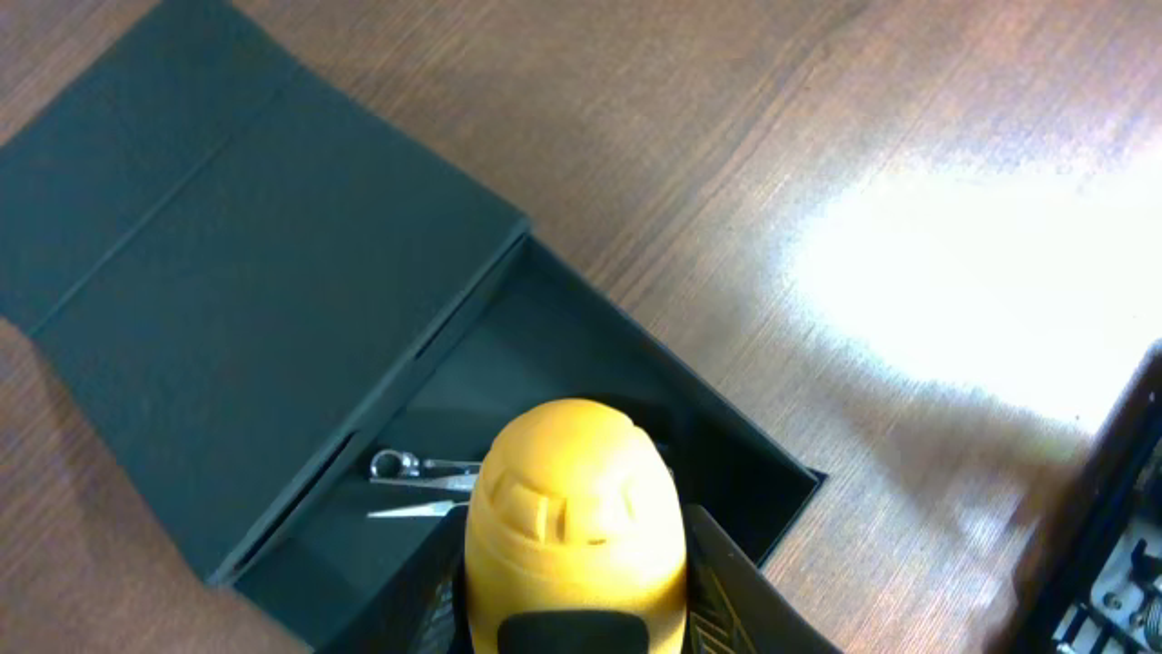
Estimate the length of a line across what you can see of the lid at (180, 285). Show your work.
True size ≈ 19.5 cm
Edges: (79, 402), (342, 99)
Size in pixels = sqrt((342 - 79)^2 + (402 - 99)^2) = 401 px
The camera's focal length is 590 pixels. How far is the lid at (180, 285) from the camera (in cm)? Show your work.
Distance from the camera = focal length * true size / size in pixels = 590 * 19.5 / 401 = 28.7 cm
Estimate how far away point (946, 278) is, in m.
0.380
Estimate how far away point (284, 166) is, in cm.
30.1
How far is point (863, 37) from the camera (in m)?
0.382
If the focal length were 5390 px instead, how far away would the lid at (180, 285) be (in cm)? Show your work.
Distance from the camera = focal length * true size / size in pixels = 5390 * 19.5 / 401 = 262.1 cm
